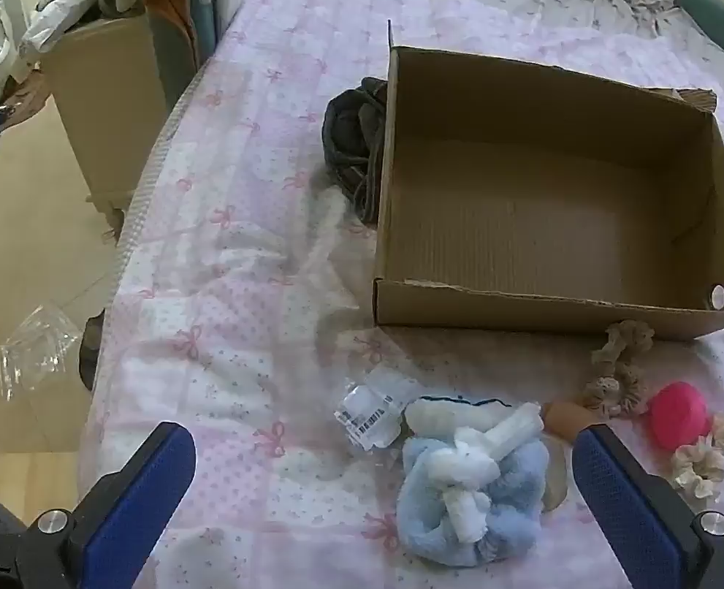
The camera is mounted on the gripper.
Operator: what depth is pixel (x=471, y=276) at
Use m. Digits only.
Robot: 0.338
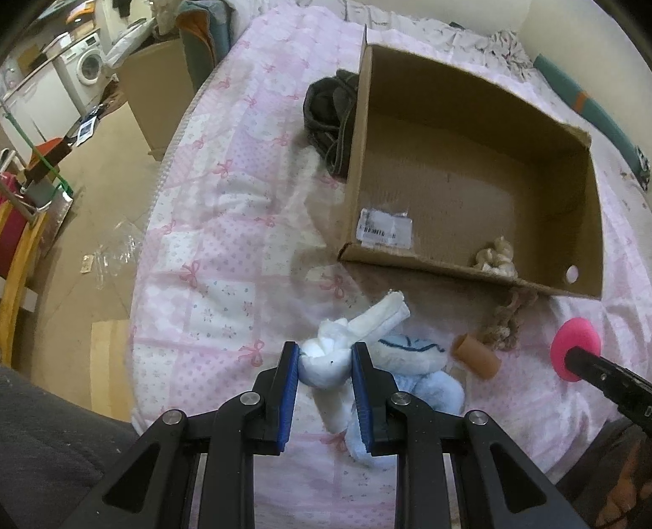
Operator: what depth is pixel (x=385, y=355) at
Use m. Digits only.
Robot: 0.163
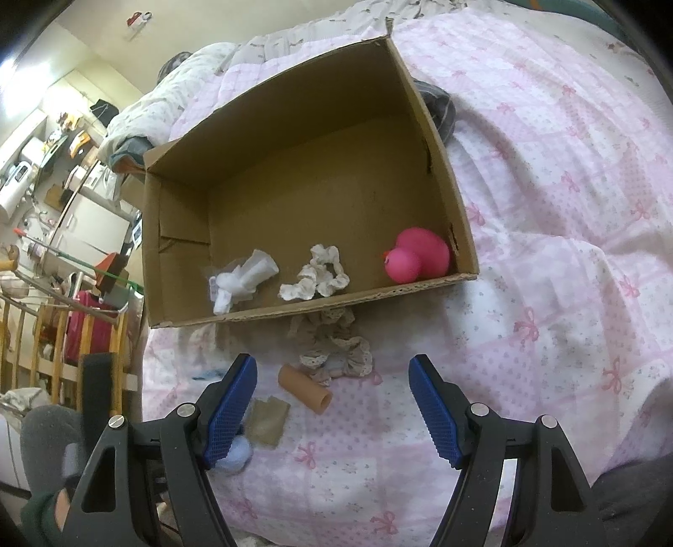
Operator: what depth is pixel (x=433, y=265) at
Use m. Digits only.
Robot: 0.179
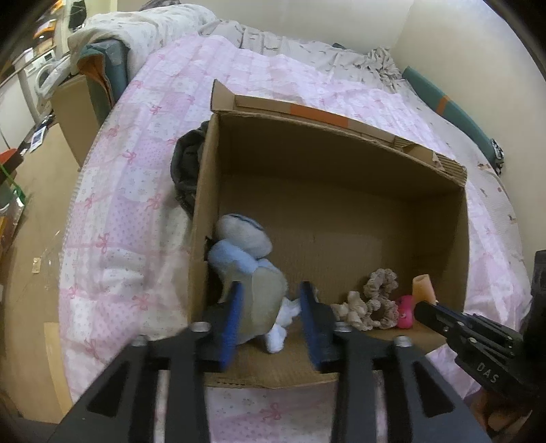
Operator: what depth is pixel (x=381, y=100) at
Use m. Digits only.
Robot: 0.620
